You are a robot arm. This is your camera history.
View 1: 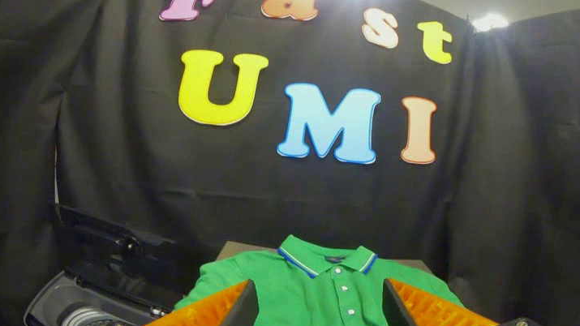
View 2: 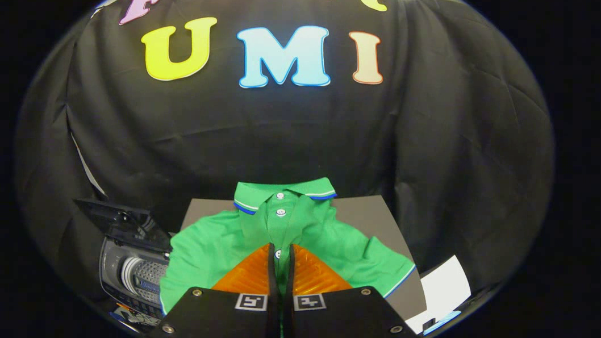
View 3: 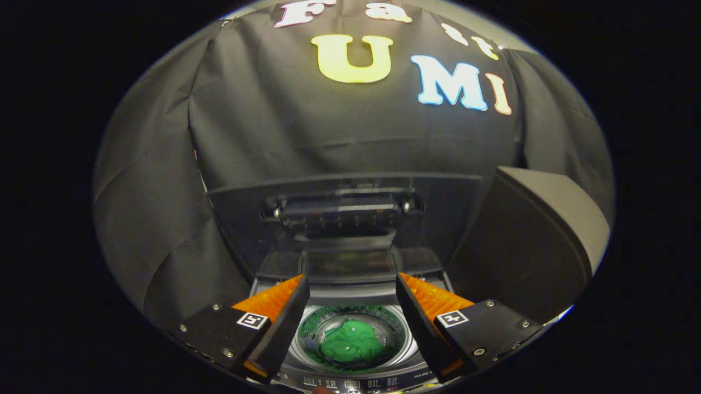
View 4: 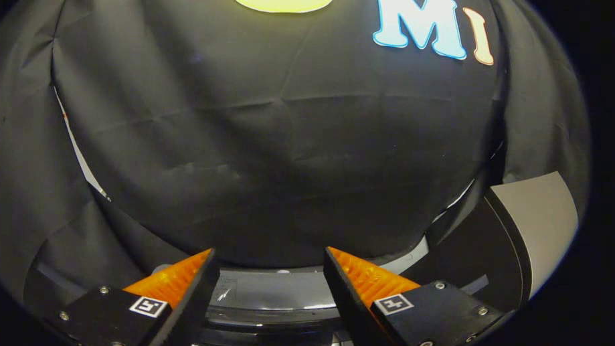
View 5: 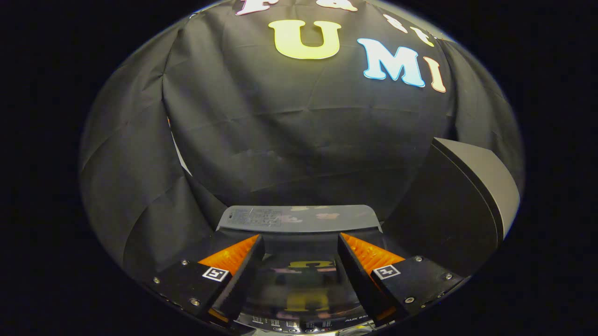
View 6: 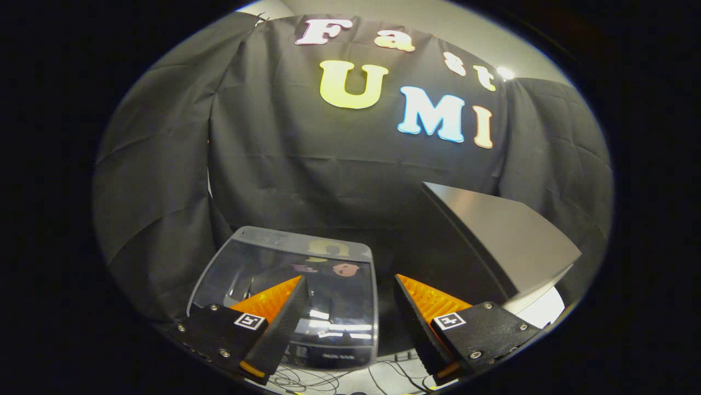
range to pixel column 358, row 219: 88 cm
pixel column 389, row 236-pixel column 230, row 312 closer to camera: pixel column 230, row 312
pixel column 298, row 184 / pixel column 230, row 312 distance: 75 cm
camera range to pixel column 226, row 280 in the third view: 51 cm
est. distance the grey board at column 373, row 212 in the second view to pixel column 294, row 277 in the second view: 28 cm
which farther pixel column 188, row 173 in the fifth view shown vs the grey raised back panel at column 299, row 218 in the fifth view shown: pixel column 188, row 173 in the fifth view shown
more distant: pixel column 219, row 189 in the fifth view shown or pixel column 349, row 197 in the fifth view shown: pixel column 349, row 197 in the fifth view shown
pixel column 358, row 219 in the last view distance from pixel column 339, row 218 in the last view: 9 cm
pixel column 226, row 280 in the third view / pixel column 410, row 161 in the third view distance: 94 cm
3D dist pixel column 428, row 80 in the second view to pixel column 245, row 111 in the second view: 85 cm
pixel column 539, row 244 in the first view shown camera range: 57 cm
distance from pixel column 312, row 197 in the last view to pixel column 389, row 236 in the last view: 46 cm
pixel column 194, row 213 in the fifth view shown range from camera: 55 cm
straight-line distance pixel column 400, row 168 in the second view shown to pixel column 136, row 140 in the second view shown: 128 cm
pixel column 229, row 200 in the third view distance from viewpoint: 20 cm
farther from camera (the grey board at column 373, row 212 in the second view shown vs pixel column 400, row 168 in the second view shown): pixel column 400, row 168 in the second view shown
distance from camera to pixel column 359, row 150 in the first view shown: 95 cm
